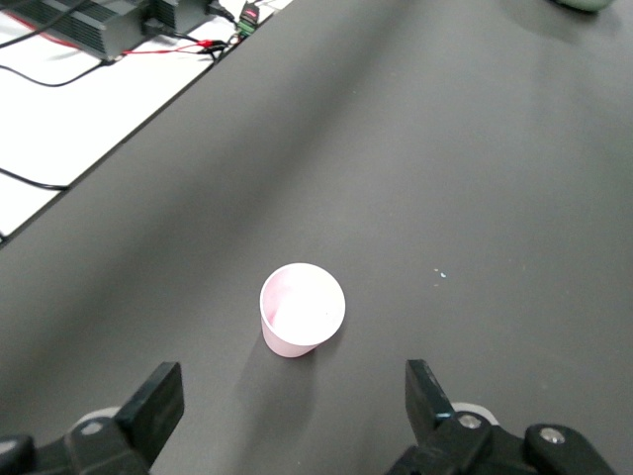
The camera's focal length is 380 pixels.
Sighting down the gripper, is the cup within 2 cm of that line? nope
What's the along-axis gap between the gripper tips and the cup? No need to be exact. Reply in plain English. Close to 24 cm.
